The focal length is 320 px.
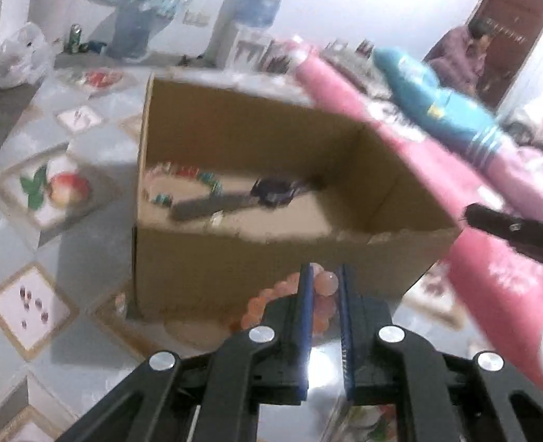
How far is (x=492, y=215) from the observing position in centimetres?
18.6

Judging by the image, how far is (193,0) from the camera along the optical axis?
1.744m

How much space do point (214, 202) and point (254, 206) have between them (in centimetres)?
5.1

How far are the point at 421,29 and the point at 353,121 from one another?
2.825 metres

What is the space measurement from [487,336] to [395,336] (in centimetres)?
44.3

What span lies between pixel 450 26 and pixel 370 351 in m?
3.531

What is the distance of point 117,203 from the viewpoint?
0.313 metres

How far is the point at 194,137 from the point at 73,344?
261mm

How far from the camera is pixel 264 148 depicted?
0.408 m

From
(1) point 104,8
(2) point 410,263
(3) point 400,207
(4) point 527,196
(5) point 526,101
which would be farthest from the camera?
(5) point 526,101

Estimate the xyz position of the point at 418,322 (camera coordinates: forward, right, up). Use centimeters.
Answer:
(32.8, 16.4, -12.0)

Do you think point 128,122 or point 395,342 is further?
point 128,122

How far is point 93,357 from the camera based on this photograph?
198 millimetres

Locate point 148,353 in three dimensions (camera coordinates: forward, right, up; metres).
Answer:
(0.219, -0.097, -0.101)

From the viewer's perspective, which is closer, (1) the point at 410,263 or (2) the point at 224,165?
(1) the point at 410,263

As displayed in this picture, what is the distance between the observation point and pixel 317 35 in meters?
2.146

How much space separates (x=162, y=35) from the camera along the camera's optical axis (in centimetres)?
185.3

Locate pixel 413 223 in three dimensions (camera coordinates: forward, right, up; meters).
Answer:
(0.347, 0.164, -0.004)

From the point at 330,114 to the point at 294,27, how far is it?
82.37 inches

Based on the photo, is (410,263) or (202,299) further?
(410,263)

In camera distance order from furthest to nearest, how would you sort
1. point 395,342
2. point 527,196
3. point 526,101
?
point 526,101 > point 527,196 > point 395,342

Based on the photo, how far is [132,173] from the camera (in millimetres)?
353

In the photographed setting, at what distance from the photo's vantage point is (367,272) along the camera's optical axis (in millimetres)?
274
